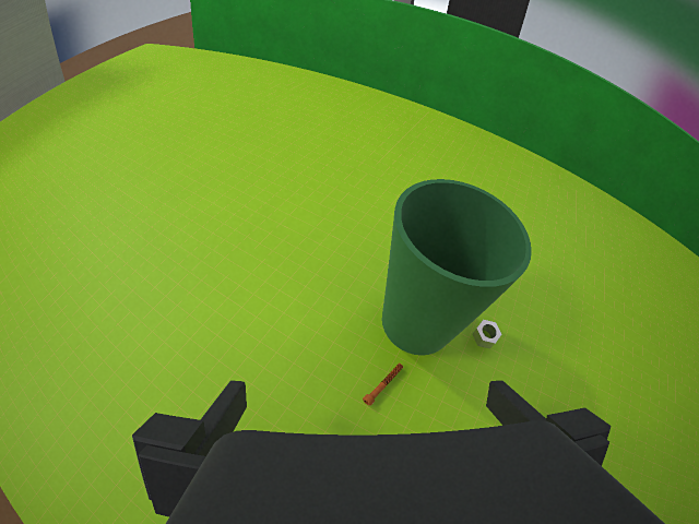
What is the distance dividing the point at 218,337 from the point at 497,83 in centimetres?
54.3

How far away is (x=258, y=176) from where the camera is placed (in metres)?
0.302

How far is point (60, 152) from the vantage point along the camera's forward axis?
1.024 ft

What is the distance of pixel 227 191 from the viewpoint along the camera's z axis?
285mm

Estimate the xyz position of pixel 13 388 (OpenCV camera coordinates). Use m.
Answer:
(-0.228, 0.087, 0.149)

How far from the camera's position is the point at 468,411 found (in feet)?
0.617

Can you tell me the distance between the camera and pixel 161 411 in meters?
0.167

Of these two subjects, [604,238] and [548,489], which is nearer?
[548,489]

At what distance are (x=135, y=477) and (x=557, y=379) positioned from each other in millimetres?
269

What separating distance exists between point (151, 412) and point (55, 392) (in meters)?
0.075

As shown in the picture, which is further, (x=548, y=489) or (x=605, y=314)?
(x=605, y=314)

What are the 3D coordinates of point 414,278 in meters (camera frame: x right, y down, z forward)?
(0.028, 0.007, 0.151)

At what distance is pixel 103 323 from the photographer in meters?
0.194

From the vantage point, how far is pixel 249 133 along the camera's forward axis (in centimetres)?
34.7

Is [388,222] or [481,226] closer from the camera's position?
[481,226]

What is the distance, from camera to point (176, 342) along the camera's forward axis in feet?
0.640

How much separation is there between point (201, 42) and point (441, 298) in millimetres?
896

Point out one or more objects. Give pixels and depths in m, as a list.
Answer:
- nut (488, 329): 0.222 m
- cup (455, 245): 0.201 m
- bolt (381, 385): 0.189 m
